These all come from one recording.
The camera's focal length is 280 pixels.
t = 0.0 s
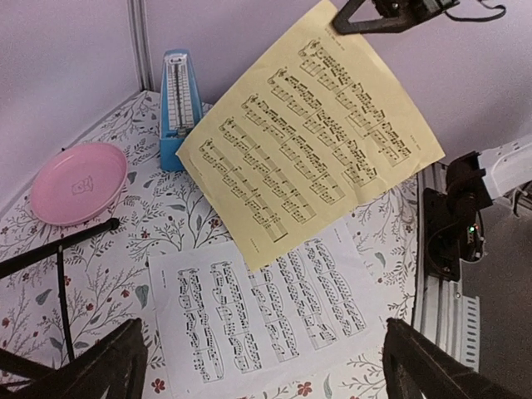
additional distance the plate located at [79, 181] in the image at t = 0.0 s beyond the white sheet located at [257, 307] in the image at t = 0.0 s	10.5 cm
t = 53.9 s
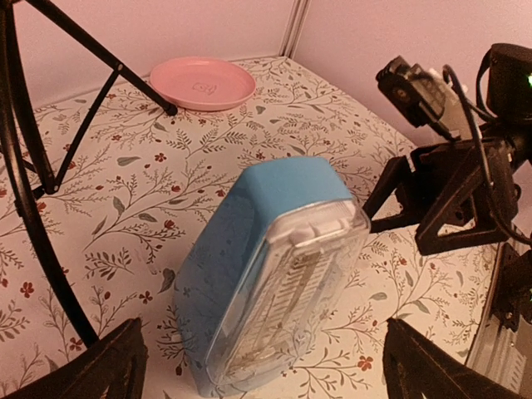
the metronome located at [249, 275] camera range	9.9 cm
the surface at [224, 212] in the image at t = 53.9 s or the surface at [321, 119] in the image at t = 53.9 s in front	the surface at [224, 212] in the image at t = 53.9 s
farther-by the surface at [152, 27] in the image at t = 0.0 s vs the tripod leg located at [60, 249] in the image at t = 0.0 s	35.7 cm
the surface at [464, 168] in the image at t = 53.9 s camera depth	15.0 cm
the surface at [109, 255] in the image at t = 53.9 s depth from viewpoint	25.8 cm
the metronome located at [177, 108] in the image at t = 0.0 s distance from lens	42.6 cm
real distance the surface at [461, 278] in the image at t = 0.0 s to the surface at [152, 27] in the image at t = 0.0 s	86.2 cm
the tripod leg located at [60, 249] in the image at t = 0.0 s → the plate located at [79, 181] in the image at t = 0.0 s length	25.5 cm
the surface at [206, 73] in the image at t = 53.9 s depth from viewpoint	54.0 cm
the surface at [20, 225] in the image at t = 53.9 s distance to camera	24.3 cm
